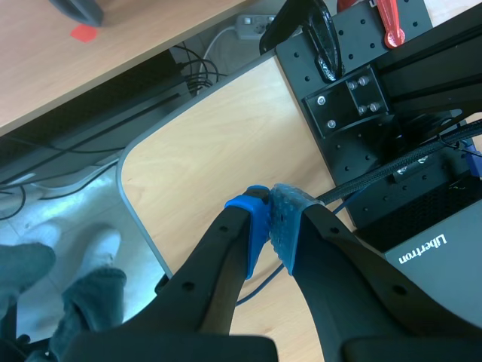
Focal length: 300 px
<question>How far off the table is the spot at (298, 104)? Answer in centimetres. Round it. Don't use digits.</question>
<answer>zero centimetres</answer>
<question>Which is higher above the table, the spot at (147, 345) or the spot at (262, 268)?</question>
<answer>the spot at (147, 345)</answer>
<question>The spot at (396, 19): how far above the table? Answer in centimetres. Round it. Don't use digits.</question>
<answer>two centimetres</answer>
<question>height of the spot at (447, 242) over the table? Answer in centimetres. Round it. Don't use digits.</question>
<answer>eight centimetres</answer>
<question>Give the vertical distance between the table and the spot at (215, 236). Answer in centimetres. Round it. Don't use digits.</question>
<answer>twenty-eight centimetres</answer>
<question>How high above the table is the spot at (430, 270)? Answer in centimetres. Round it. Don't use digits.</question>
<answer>eight centimetres</answer>
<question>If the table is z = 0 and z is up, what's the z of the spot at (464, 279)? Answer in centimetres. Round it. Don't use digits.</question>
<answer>eight centimetres</answer>
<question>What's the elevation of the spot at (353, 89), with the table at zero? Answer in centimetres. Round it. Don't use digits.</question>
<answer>three centimetres</answer>
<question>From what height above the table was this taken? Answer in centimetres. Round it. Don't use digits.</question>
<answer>thirty-six centimetres</answer>
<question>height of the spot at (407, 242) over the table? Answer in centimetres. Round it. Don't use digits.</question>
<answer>eight centimetres</answer>
